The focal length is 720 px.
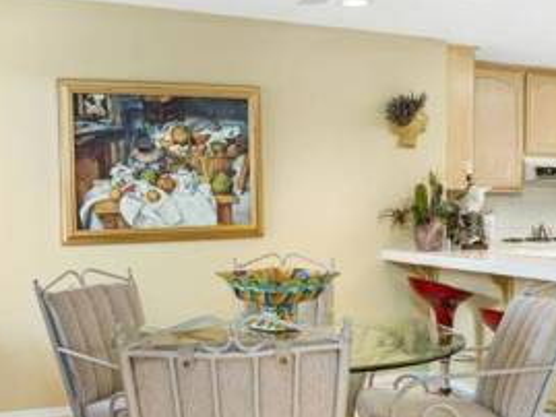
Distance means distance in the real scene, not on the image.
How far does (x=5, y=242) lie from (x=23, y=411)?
0.96 metres

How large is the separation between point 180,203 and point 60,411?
1.38 metres

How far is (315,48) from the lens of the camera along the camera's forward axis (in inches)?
184

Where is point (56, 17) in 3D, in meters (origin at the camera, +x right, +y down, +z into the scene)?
(-1.23, -1.08, 4.10)

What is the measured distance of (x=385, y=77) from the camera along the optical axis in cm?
489

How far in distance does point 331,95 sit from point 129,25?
1.36m

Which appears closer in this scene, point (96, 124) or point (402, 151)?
point (96, 124)

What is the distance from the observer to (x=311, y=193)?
4.67 meters

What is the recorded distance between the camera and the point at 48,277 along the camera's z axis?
4114 millimetres

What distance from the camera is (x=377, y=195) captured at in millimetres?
4884

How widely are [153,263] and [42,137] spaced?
95cm

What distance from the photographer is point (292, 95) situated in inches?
182

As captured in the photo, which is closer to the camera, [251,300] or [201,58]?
[251,300]

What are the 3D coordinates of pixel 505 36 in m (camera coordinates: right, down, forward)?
(1.57, -1.19, 4.87)

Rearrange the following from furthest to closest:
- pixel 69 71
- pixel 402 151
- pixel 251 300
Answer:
pixel 402 151 > pixel 69 71 > pixel 251 300

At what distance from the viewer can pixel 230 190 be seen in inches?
173

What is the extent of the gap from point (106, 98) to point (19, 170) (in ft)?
2.05

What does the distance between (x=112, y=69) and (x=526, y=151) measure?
3385mm

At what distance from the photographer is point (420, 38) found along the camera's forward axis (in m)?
4.98

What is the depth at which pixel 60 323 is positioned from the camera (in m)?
2.63

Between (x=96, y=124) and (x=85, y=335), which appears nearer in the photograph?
(x=85, y=335)

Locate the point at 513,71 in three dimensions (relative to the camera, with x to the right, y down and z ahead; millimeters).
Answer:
(1922, -1116, 5735)

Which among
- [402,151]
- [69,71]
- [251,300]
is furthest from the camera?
[402,151]
